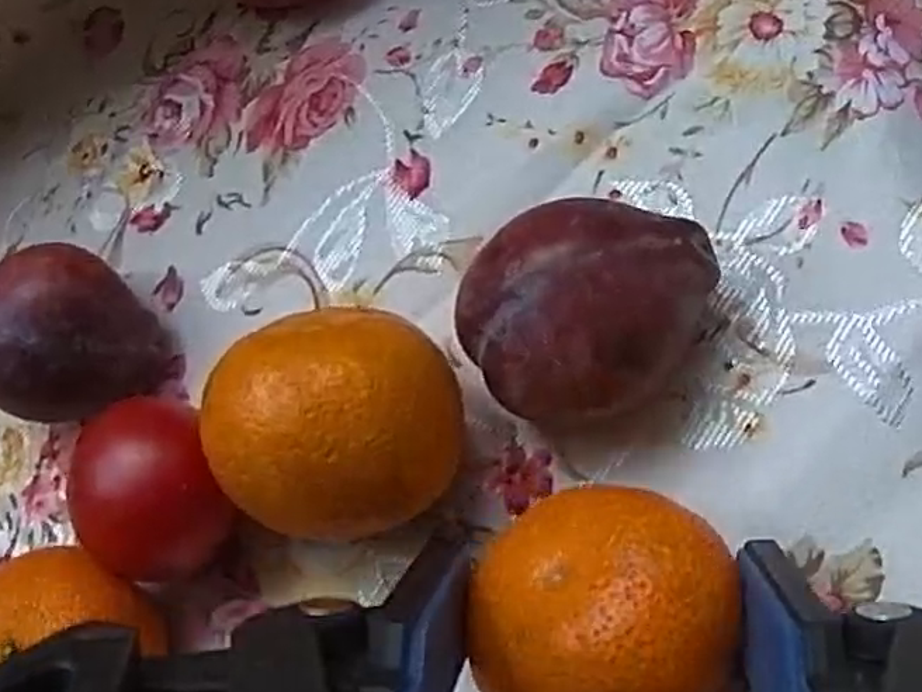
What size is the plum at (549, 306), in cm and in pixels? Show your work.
Actual span ≈ 4.0 cm
Endpoints: (459, 282), (697, 347)
Span in pixels = √((697 − 459)² + (347 − 282)²) = 247 px
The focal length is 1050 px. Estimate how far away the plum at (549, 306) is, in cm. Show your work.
Depth = focal length × actual span / span in pixels = 1050 × 4.0 / 247 = 17.0 cm
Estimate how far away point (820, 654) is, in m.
0.098
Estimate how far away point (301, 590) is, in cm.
18.3
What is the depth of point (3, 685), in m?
0.075
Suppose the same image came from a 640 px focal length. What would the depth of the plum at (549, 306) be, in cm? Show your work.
Depth = focal length × actual span / span in pixels = 640 × 4.0 / 247 = 10.4 cm
